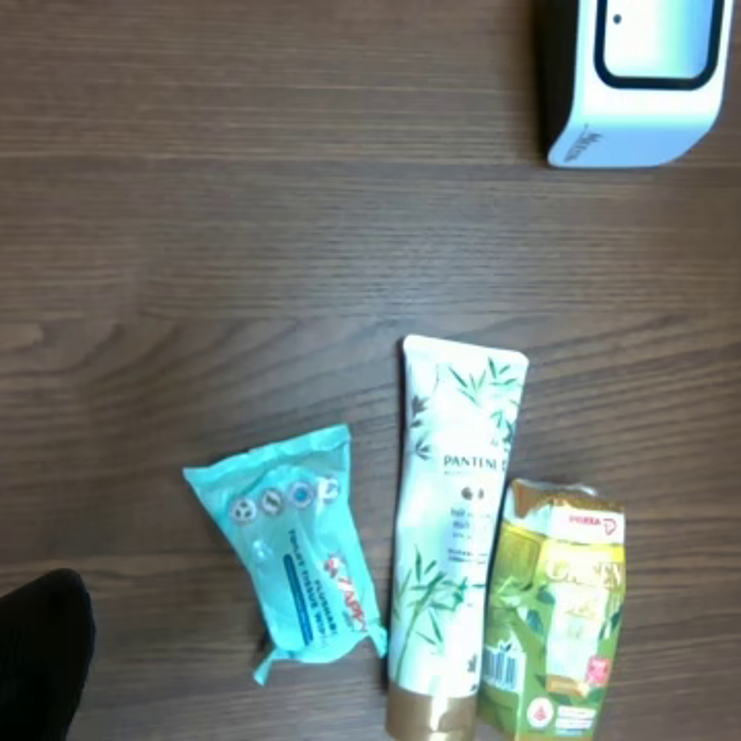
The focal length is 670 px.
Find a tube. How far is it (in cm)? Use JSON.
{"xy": [462, 377], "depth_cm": 37.4}
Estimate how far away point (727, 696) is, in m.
0.423
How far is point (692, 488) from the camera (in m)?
0.423
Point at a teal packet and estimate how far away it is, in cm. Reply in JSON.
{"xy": [274, 492], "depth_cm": 34.2}
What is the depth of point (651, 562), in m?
0.416
